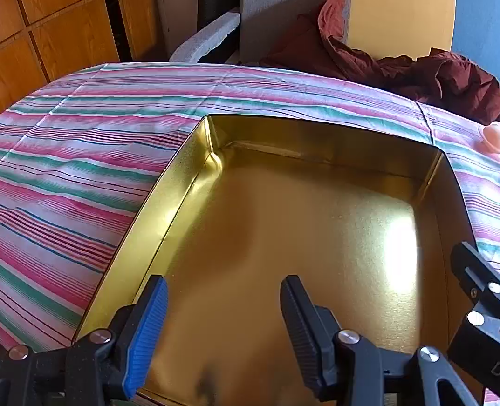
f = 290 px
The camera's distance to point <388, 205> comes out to 27.9 cm.
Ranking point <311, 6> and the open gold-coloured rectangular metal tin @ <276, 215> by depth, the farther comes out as point <311, 6>.
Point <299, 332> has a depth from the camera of 8.8 cm.
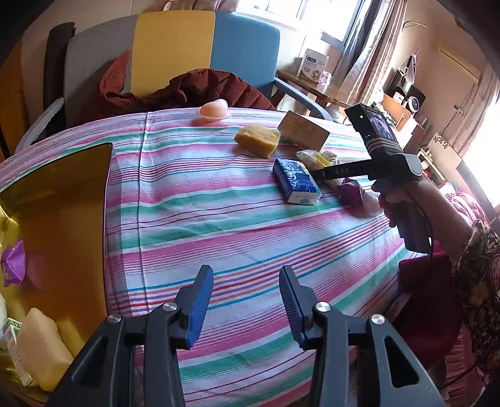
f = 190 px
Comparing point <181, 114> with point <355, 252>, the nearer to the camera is point <355, 252>.
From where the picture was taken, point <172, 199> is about 22.0 cm away.
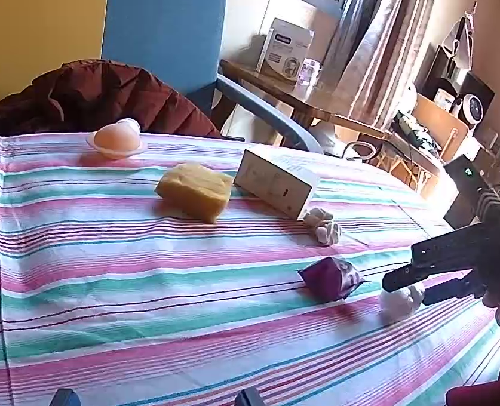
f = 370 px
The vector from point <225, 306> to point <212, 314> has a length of 1.6 cm.
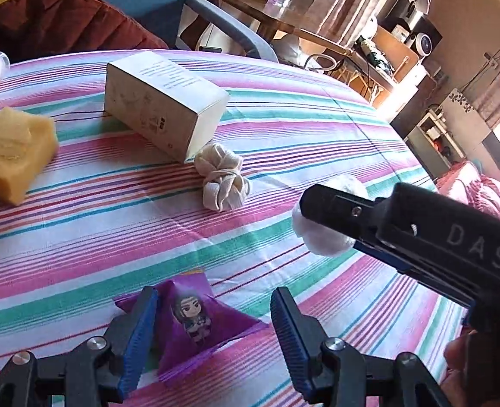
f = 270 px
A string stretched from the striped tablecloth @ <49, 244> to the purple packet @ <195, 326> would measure 10.0 cm.
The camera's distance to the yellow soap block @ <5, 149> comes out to 10.9 cm.
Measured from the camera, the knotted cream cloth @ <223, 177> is 18.6 cm away.
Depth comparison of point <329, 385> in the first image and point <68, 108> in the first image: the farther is point <68, 108> in the first image.
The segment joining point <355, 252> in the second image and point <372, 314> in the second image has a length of 9.0 cm.
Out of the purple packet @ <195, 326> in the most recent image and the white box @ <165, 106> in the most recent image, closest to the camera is the purple packet.
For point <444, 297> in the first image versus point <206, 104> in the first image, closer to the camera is point <444, 297> in the first image.
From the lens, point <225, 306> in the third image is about 27.7 cm away.
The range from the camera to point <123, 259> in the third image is 27.8 cm.
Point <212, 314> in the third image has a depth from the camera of 26.3 cm.
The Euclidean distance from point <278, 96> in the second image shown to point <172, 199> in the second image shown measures 137.1 cm.
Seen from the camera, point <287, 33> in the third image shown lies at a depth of 129.7 cm.
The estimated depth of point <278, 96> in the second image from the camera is 121.0 cm.
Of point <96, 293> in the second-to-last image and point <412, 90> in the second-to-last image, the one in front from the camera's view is point <96, 293> in the second-to-last image.
